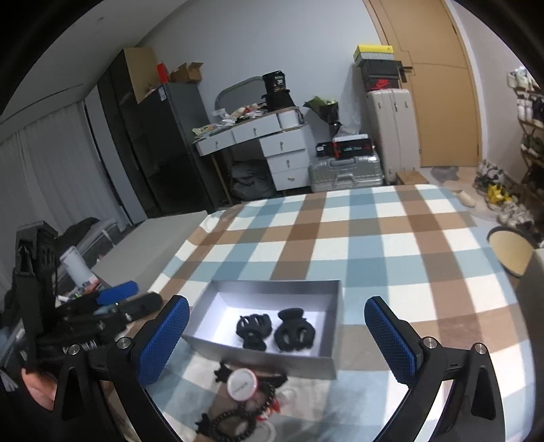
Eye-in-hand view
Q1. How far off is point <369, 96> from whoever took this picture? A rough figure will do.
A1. ~113 cm

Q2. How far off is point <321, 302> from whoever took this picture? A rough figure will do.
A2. ~25 cm

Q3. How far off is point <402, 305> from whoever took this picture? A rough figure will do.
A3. ~23 cm

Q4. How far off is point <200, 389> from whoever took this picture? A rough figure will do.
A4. ~20 cm

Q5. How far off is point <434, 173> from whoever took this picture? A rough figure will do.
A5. ~142 cm

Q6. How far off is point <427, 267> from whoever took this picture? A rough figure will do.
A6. ~26 cm

